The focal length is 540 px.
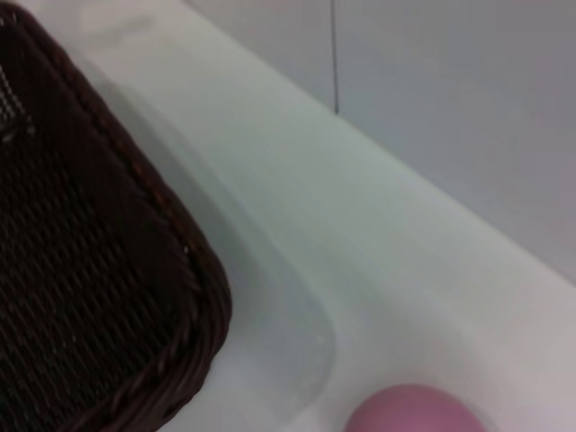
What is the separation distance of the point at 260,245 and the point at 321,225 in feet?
0.132

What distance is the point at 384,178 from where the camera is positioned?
356 mm

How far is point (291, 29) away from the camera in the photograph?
1.226 ft

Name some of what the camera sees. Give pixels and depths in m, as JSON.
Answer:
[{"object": "peach", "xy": [414, 411], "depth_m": 0.270}]

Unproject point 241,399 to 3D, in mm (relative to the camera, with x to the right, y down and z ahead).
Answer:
(-27, 95, 285)

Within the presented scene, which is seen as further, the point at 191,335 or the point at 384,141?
the point at 384,141

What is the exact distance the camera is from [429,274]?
0.315m

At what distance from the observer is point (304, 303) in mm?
311

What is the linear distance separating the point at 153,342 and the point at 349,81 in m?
0.202

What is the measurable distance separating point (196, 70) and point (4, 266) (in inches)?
7.84

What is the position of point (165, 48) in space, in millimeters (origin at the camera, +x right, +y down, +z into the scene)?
(-105, -137, 445)

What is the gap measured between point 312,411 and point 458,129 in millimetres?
170

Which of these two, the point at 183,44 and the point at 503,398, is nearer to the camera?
the point at 503,398

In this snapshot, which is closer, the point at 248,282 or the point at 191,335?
the point at 191,335

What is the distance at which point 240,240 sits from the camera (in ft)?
1.111

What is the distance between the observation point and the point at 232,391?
0.288 m

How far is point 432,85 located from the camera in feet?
0.977

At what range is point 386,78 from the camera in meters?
0.325
